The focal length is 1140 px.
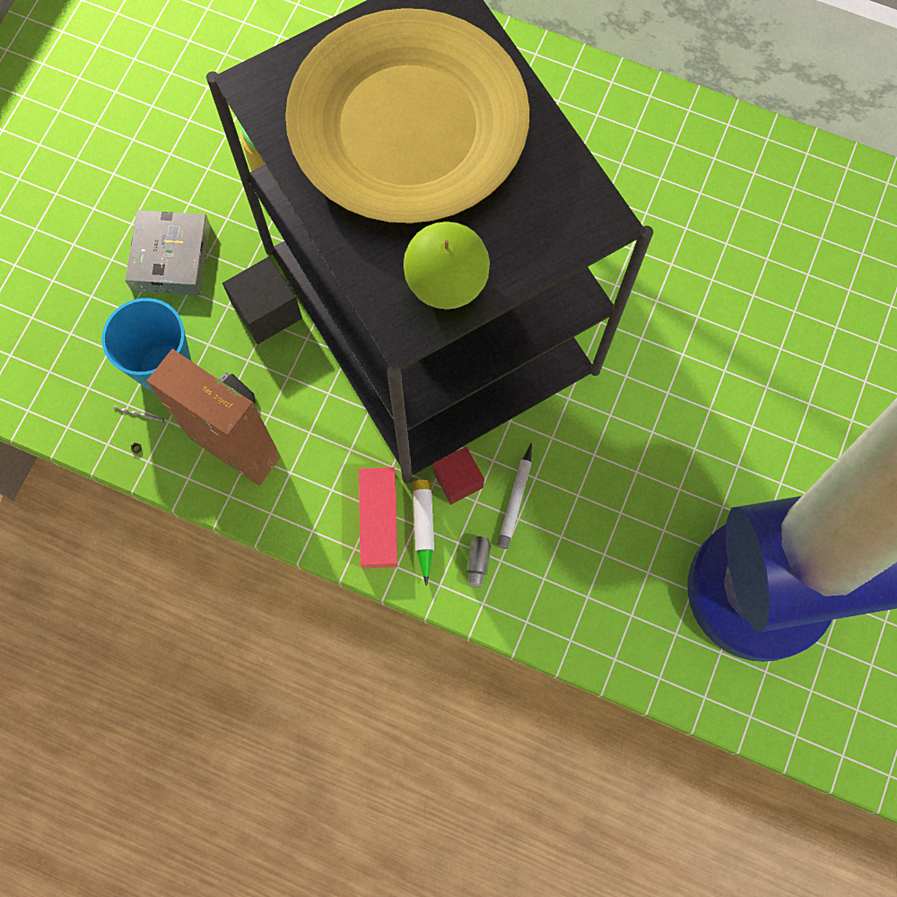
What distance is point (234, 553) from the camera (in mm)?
1791

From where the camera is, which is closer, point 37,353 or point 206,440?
point 206,440

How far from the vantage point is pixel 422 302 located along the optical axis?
2.858 feet

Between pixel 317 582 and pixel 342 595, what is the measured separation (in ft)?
0.15

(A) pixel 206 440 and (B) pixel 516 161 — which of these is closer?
(B) pixel 516 161

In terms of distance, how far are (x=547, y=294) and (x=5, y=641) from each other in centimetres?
113.8

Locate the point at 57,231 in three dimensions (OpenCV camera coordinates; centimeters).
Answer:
(-42.6, -23.6, 123.8)

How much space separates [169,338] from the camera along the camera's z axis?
46.53 inches

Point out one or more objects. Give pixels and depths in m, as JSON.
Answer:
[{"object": "plug", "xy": [478, 561], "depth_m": 1.117}, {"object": "plate", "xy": [407, 115], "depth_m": 0.912}]

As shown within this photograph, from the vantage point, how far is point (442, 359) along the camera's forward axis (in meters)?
1.02

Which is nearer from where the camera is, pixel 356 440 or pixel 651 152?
pixel 356 440

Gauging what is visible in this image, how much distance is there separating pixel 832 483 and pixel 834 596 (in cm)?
16.4

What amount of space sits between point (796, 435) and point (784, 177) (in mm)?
299

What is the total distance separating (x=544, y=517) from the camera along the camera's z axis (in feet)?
3.78

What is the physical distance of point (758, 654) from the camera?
42.53 inches

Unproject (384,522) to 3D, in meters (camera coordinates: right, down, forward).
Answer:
(-0.064, 0.073, 1.126)

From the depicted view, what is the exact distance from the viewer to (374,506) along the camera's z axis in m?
1.13

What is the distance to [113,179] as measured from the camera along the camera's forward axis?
1.26 m
